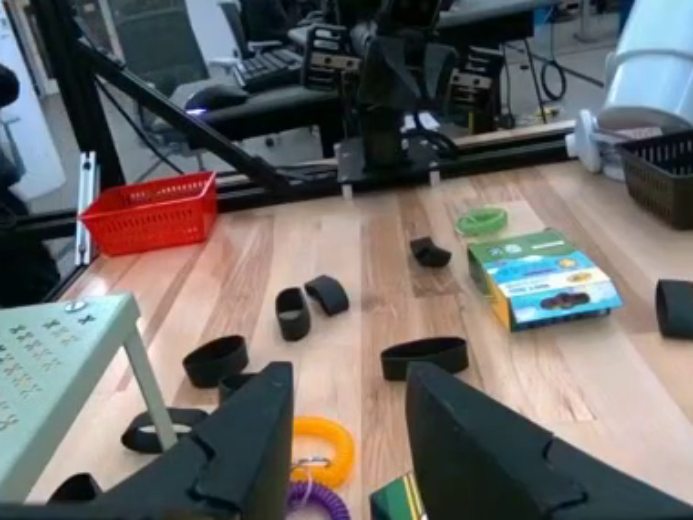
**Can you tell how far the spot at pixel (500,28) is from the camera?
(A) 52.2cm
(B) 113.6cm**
(B) 113.6cm

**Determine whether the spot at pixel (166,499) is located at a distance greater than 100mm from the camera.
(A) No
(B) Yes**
(A) No

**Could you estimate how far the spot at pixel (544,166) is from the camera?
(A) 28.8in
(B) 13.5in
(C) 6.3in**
(A) 28.8in

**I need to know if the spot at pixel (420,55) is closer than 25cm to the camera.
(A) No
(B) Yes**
(A) No

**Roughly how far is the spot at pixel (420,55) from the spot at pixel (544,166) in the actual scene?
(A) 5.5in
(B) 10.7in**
(B) 10.7in

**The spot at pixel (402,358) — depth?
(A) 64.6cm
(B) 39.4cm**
(B) 39.4cm

